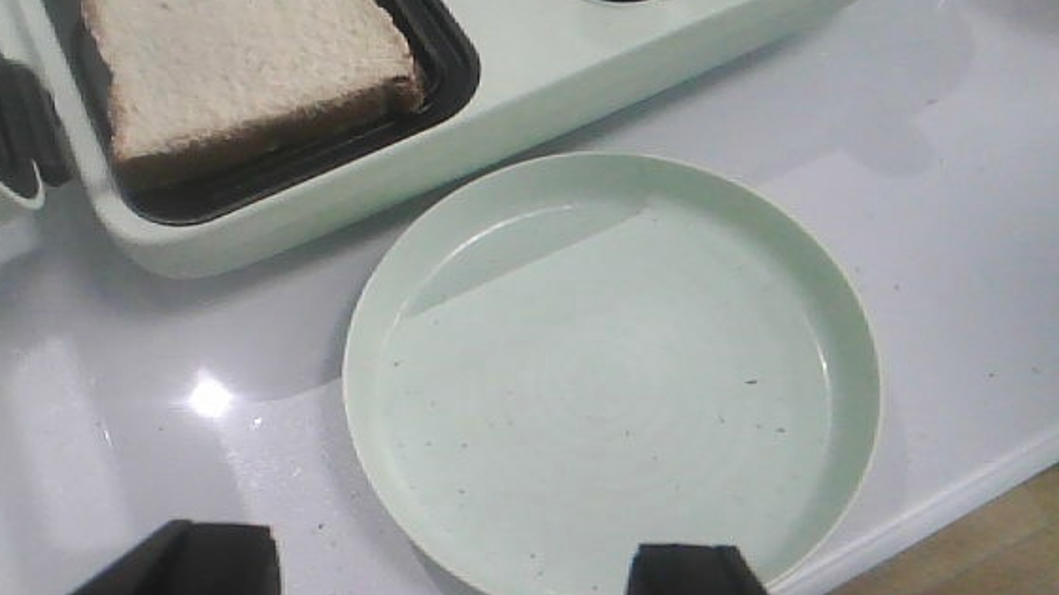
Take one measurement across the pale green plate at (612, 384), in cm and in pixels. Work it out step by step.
Real span ≈ 18.5 cm
Edge pixels: (359, 457), (860, 306)
Span in pixels = √((860 - 359)² + (457 - 306)²) = 523 px
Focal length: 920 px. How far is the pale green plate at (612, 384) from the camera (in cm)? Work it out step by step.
Depth = focal length × real span / span in pixels = 920 × 18.5 / 523 = 32.5 cm
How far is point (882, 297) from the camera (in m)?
0.353
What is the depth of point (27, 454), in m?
0.353
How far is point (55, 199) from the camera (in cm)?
40.3
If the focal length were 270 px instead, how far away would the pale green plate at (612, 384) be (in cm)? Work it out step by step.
Depth = focal length × real span / span in pixels = 270 × 18.5 / 523 = 9.6 cm
